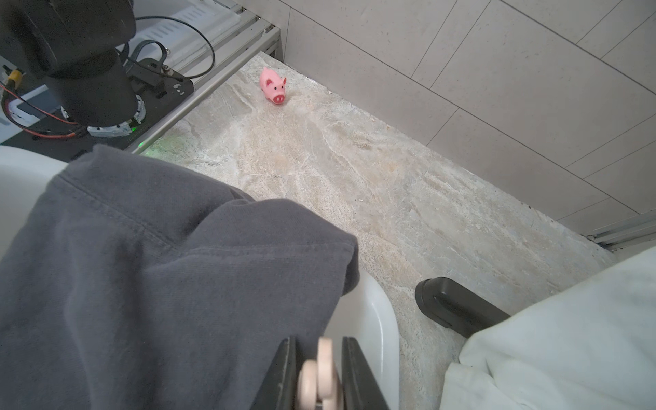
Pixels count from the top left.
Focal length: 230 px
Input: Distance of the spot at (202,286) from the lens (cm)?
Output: Estimated at 11.0 centimetres.
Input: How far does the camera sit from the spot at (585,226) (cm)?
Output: I'd estimate 44.9 centimetres.
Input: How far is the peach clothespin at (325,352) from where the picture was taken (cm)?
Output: Maybe 7.3 centimetres.
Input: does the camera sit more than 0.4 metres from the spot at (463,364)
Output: no
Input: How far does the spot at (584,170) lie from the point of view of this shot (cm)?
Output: The spot at (584,170) sits about 39.9 centimetres away.
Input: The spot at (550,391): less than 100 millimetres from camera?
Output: no
